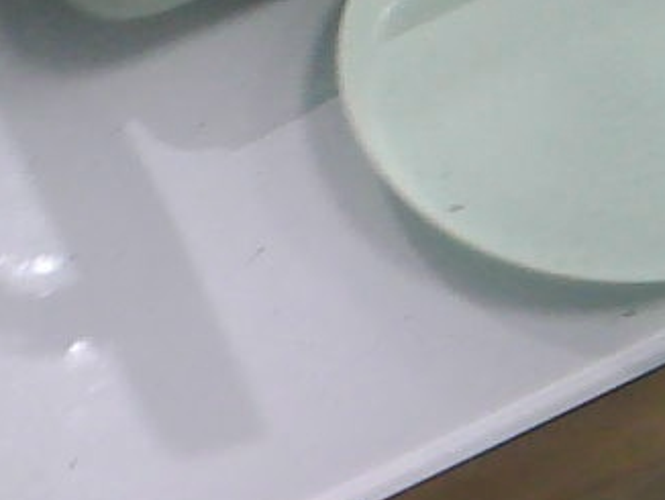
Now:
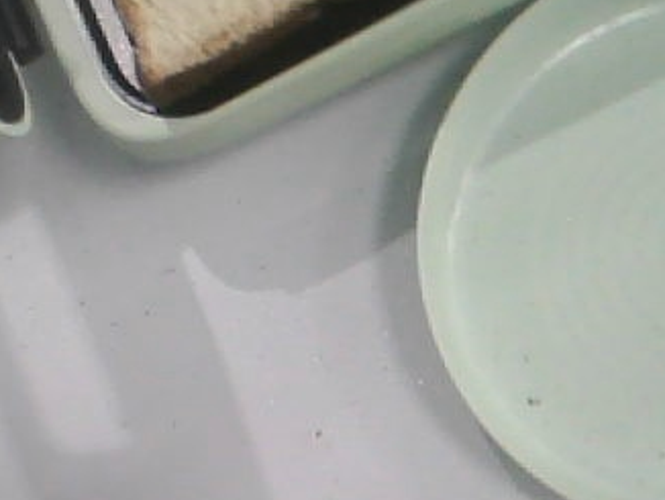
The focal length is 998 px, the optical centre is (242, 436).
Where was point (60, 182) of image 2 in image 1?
[16, 76]
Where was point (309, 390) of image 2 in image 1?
[248, 224]
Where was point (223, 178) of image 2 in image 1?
[165, 63]
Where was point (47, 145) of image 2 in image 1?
[5, 49]
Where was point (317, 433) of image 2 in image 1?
[258, 259]
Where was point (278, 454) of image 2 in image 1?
[221, 280]
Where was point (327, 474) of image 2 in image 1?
[269, 293]
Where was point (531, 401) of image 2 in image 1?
[454, 206]
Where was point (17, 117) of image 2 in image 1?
out of view
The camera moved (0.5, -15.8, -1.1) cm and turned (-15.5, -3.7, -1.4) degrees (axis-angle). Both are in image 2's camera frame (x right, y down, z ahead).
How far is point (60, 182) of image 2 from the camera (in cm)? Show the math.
In image 1: (16, 76)
Lens distortion: small
Corrected for the turn = (16, 76) rotated by (15.5, 3.7, 1.4) degrees = (68, -270)
Shift in y = -270 - 182 = -452 px
Pixels from centre = -270 - 436 = -706 px
Depth = (focal length * move down - pixels from centre * move ahead) / shift = (998 * (-15.8) - (-706) * (-1.1)) / (-452) = (-15768.4 - 776.6) / (-452) = -16545 / (-452) = 36.6 cm
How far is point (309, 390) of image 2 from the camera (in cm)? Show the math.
In image 1: (248, 224)
Lens distortion: small
Corrected for the turn = (248, 224) rotated by (15.5, 3.7, 1.4) degrees = (326, -83)
Shift in y = -83 - 390 = -473 px
Pixels from centre = -83 - 436 = -519 px
Depth = (focal length * move down - pixels from centre * move ahead) / shift = (998 * (-15.8) - (-519) * (-1.1)) / (-473) = (-15768.4 - 570.9) / (-473) = -16339.3 / (-473) = 34.5 cm
